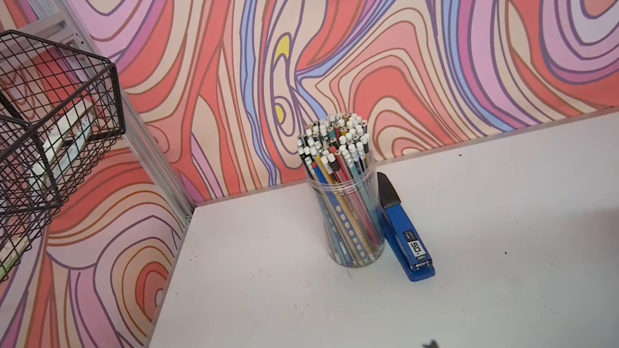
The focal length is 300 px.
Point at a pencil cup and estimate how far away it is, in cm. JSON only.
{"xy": [347, 200], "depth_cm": 35.5}
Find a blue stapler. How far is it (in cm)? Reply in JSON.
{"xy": [401, 234], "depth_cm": 39.5}
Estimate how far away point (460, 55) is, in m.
0.475
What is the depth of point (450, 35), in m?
0.459
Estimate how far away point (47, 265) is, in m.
0.377
